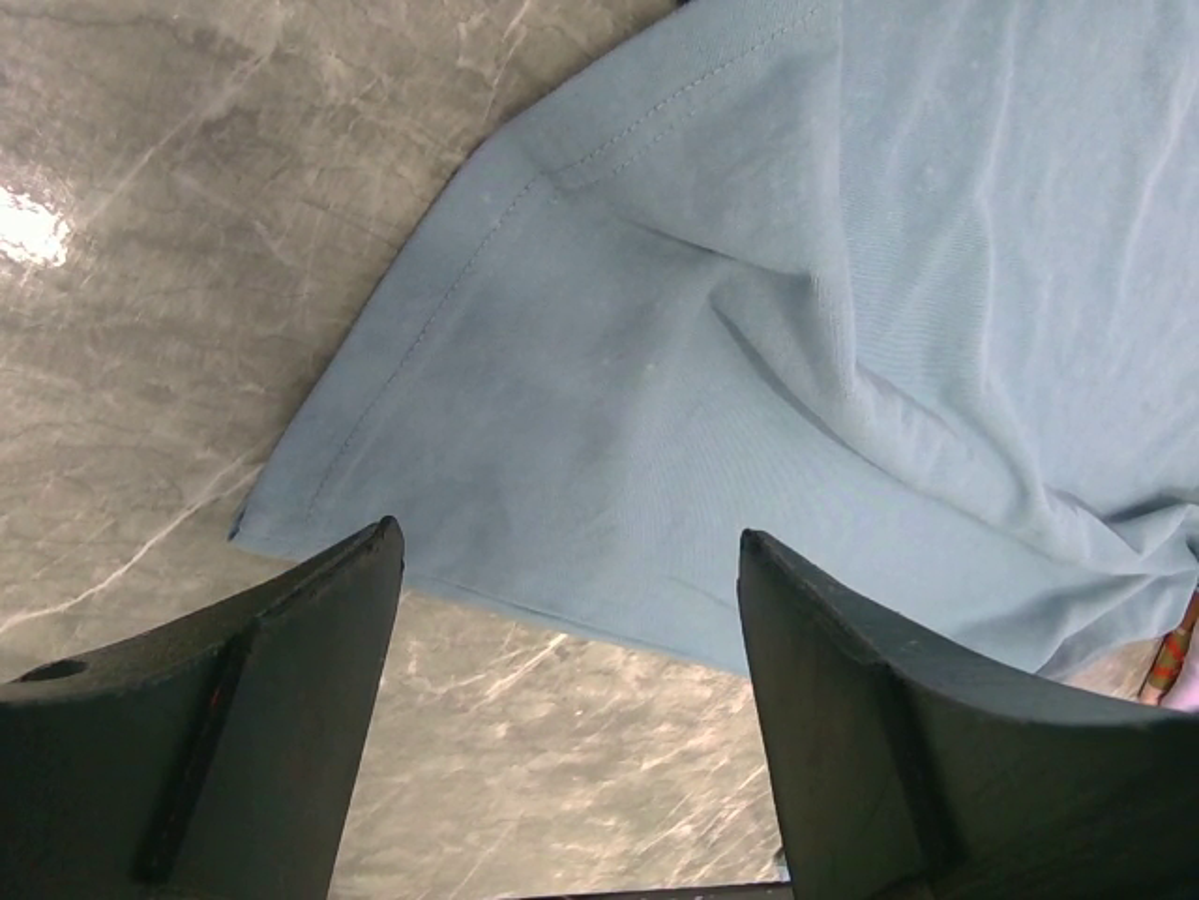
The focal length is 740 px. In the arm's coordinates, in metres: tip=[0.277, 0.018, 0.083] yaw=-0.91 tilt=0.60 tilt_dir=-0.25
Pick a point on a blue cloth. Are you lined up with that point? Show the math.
Blue cloth: at (834, 276)
Going straight down, the gripper lands at: (452, 397)
Error right in the picture ≈ 0.098 m
Error up in the picture ≈ 0.032 m
Picture right, in the arm's axes = (cos(yaw), sin(yaw)) = (cos(-0.91), sin(-0.91)) = (0.614, -0.790)
Picture up, in the arm's axes = (-sin(yaw), cos(yaw)) = (0.790, 0.614)
Move = error right × picture right + error up × picture up = 0.098 × (0.614, -0.790) + 0.032 × (0.790, 0.614) = (0.085, -0.058) m
Target = tip + move = (0.277, 0.018) + (0.085, -0.058) = (0.362, -0.040) m
Length of the move = √(0.085² + (-0.058)²) = 0.103 m
Lined up (within 0.02 m)? 0.103 ≥ 0.02, so no
